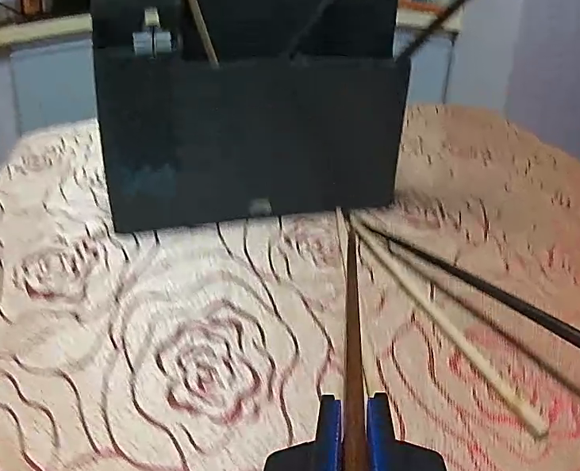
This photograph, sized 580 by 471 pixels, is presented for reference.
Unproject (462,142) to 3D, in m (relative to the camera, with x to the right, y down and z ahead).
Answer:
(0.194, -0.110, 0.529)

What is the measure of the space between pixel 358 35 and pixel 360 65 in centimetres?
4.7

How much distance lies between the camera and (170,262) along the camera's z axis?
0.988 ft

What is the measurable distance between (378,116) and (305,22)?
3.40 inches

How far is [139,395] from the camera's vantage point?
207mm

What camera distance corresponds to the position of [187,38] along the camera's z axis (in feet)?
0.95

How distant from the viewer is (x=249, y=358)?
23.0 centimetres

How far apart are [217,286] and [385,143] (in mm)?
158

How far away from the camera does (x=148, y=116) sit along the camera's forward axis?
0.29 m

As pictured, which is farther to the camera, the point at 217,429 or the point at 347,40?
the point at 347,40

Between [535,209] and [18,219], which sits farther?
[535,209]

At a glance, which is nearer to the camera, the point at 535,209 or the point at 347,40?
the point at 347,40

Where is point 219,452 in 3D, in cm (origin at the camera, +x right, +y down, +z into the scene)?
(-3.0, 8.6, 18.2)

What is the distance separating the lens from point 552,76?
954 millimetres

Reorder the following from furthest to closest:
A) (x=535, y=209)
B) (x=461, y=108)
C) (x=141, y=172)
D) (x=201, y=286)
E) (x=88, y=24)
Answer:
1. (x=88, y=24)
2. (x=461, y=108)
3. (x=535, y=209)
4. (x=141, y=172)
5. (x=201, y=286)

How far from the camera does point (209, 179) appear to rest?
32.5cm

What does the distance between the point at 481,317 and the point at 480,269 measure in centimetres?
5.3

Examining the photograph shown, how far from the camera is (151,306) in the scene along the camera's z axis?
10.36 inches

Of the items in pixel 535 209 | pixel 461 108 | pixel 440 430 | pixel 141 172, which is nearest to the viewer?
pixel 440 430

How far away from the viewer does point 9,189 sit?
405mm

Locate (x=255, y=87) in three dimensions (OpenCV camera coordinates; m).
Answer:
(-0.023, -0.093, 0.299)

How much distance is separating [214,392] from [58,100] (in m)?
1.11

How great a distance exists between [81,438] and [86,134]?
16.78 inches
